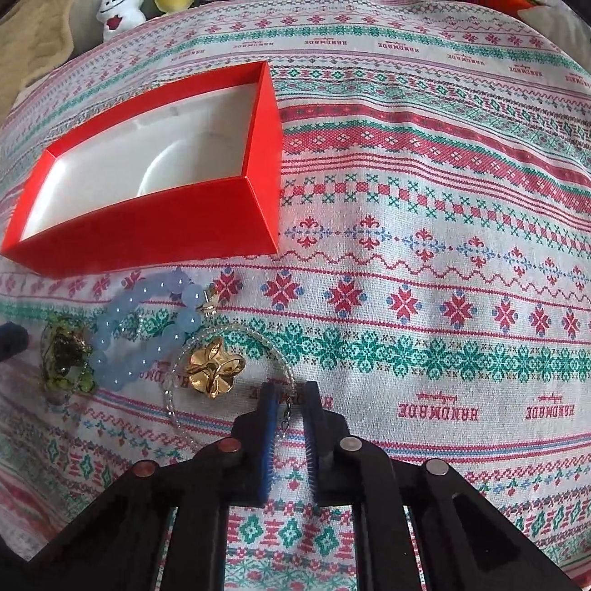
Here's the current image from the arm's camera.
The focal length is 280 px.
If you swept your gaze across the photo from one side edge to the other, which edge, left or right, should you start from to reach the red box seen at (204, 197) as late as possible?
right
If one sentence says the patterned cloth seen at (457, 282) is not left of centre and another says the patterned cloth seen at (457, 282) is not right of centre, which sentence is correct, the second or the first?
the first
